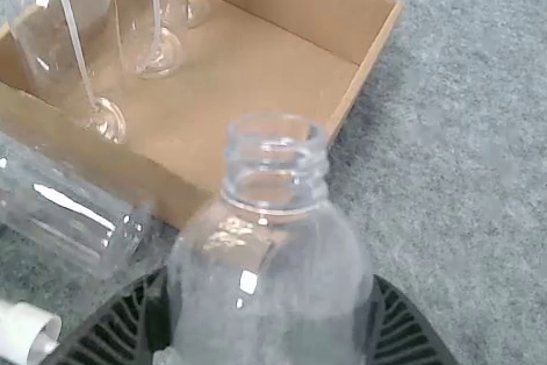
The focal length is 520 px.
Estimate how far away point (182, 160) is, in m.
0.280
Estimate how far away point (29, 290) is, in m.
0.237
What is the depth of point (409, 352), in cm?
10.3
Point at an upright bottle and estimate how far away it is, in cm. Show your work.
Location: (270, 271)
Endpoints: (168, 296), (368, 296)
Apparent size = 368 − 168 = 200 px
Real size ≈ 4.8 cm
Distance = focal length × real size ÷ apparent size = 520 × 4.8 ÷ 200 = 12.5 cm
